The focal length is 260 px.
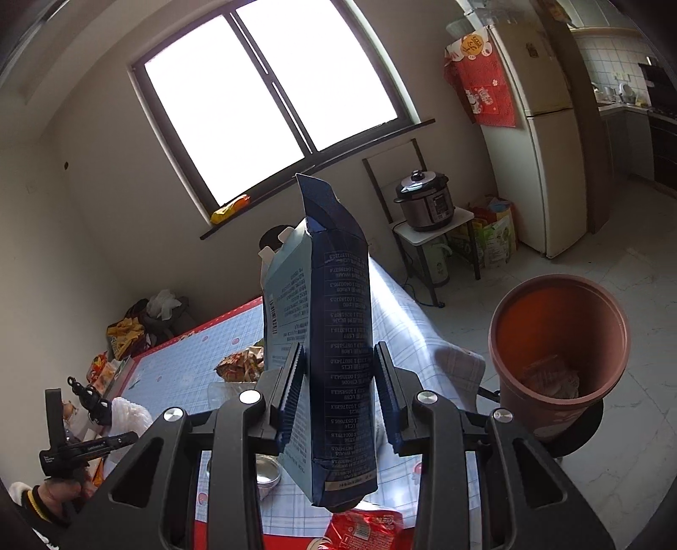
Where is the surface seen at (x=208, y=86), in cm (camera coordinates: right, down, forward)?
(-77.9, -119.1, 110.9)

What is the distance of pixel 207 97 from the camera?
1144 millimetres

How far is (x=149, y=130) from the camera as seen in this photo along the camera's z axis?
40.79 inches

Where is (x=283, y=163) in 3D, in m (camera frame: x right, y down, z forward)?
(-0.323, -0.718, 1.449)

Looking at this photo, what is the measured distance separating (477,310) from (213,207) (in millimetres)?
1637

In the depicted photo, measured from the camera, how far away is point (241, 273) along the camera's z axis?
5.051ft

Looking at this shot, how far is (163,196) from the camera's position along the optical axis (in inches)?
48.93

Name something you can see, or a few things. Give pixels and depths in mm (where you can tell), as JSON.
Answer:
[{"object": "fridge", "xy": [537, 148], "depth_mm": 867}, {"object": "small stand", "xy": [457, 222], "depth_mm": 1204}, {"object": "brown trash bin", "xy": [558, 338]}, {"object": "flattened blue carton box", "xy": [334, 338], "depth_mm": 103}]

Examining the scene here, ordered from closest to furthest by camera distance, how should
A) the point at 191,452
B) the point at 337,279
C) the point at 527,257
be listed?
the point at 191,452, the point at 337,279, the point at 527,257

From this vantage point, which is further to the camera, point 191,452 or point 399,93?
point 399,93

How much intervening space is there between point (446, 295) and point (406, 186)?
0.683 m

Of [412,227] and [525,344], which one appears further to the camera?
[412,227]

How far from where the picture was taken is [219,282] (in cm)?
153.3

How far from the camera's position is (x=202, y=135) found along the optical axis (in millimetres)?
1247

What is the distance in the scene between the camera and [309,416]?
0.316 ft

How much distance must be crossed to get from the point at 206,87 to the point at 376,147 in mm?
1130

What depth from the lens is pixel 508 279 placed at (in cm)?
127.9

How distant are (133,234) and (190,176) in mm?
540
